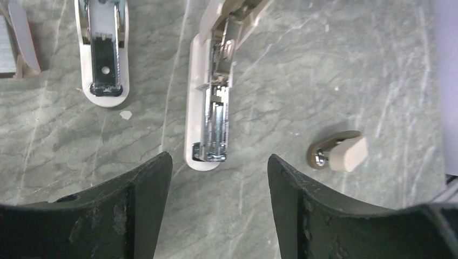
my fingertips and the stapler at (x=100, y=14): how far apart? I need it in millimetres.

approx 111 mm

